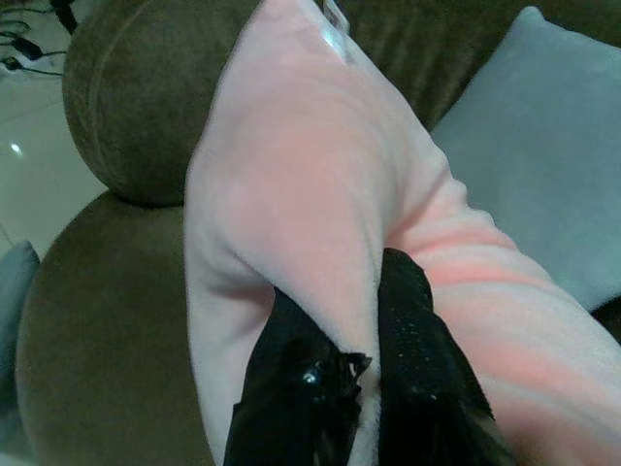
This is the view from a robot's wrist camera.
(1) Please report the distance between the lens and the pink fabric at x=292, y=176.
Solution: 0.080 m
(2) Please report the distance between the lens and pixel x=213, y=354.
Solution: 0.115 m
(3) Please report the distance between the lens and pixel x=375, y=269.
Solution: 0.068 m
